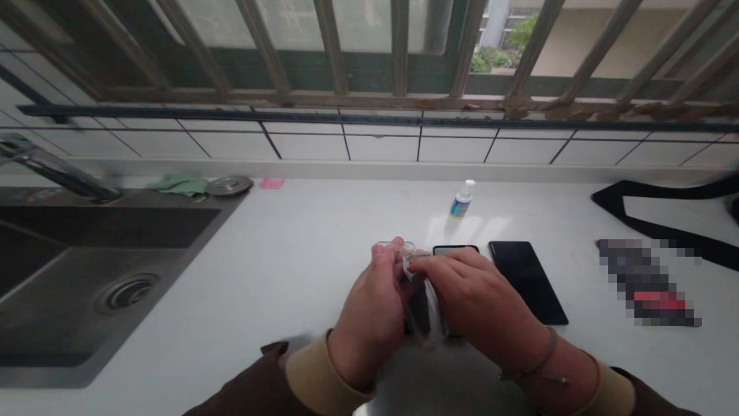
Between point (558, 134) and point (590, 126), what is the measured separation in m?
0.053

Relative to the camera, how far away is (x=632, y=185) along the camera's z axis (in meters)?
0.435

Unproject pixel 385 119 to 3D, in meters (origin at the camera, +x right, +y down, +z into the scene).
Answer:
(0.031, -0.217, 0.430)

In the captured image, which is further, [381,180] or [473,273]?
[381,180]

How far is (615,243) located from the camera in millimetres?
339

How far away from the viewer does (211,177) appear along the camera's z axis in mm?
577

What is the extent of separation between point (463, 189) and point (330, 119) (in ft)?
0.973

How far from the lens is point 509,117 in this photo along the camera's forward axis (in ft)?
1.268

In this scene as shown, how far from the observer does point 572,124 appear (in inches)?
14.94

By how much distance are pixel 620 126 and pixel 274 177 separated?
0.716m

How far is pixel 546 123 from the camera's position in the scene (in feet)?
1.268

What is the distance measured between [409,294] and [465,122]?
1.302ft

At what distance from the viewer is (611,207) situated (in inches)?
16.59

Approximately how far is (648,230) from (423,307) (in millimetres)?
460

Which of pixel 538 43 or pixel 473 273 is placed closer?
pixel 473 273

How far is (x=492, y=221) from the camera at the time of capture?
0.429 m

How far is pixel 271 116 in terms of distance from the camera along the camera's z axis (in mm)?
458

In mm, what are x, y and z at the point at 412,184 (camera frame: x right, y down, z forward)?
(94, -65, 484)

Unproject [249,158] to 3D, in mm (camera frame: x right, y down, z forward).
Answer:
(-256, -146, 560)

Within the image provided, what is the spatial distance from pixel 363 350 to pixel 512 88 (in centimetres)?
52.2
